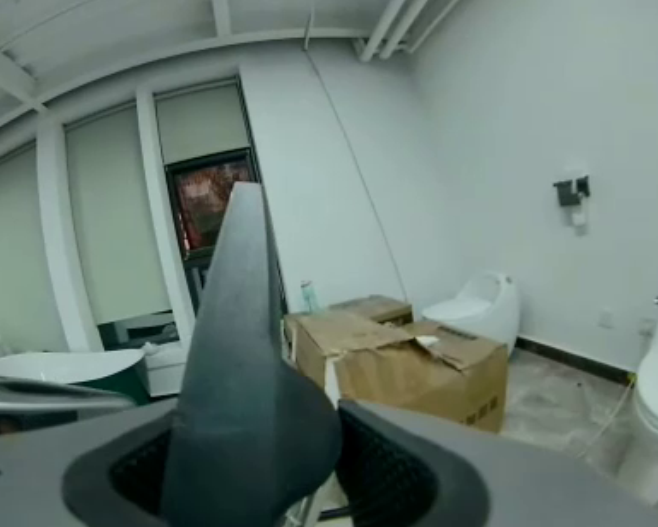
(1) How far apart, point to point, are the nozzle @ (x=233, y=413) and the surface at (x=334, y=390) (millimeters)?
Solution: Around 760 mm
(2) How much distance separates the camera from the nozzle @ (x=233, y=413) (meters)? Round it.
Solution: Around 0.07 m
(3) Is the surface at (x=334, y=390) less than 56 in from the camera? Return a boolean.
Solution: True
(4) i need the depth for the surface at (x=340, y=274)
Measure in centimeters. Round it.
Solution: Around 190 cm
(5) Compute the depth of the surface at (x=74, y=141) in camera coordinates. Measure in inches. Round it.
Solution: Around 55 in
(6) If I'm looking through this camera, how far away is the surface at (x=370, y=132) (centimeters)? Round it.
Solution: Around 198 cm
